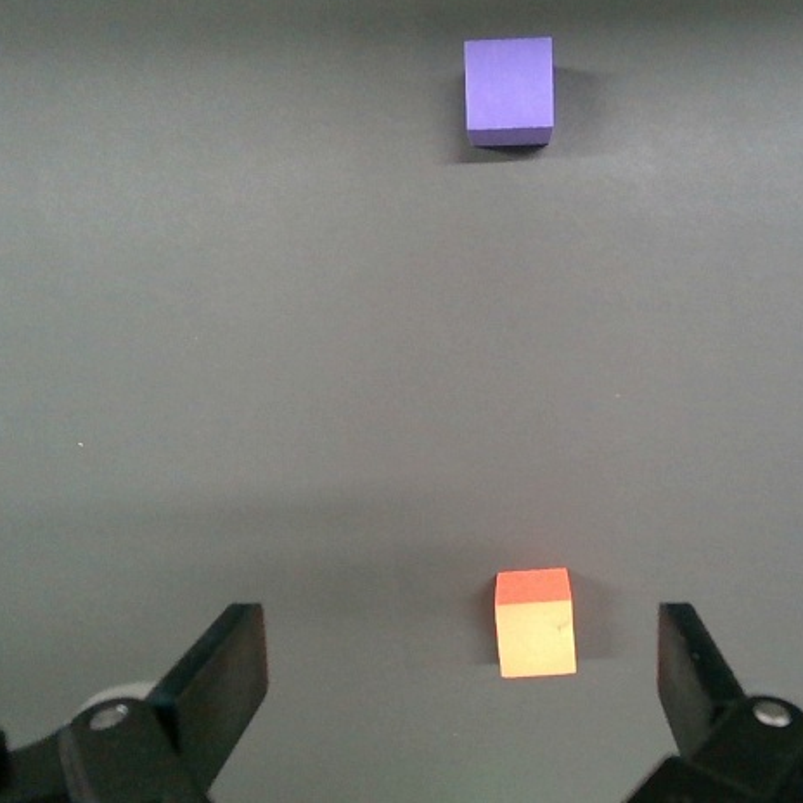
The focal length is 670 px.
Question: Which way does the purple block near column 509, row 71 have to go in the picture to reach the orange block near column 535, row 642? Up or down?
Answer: down

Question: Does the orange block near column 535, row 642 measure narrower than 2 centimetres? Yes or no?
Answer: no

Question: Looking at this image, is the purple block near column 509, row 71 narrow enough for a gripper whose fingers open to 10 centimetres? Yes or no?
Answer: yes

